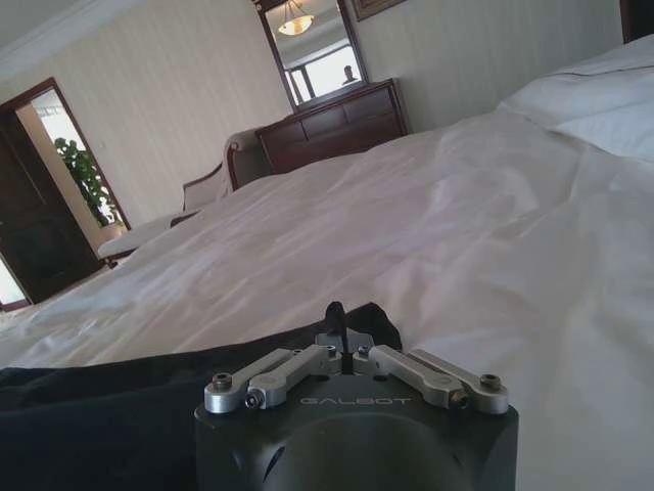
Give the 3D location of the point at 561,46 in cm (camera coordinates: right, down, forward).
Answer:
(175.8, -148.7, 290.8)

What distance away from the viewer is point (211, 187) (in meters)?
3.93

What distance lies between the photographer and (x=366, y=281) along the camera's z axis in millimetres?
474

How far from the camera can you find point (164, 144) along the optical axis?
403.6 cm

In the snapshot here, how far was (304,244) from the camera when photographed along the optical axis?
0.65 m

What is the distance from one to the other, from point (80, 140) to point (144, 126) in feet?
2.96

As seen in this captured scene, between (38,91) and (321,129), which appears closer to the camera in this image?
(321,129)

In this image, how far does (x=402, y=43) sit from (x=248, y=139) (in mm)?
1446

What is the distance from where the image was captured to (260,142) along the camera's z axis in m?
3.31

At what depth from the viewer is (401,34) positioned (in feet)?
10.34

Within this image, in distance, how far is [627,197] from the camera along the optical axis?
383mm

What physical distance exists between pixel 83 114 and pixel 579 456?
16.282ft

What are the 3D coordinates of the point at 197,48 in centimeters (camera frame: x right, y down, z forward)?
(-112.4, -180.9, 358.5)

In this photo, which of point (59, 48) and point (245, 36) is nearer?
point (245, 36)

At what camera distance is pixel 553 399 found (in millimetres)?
225

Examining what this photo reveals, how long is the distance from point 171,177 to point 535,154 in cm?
402.3
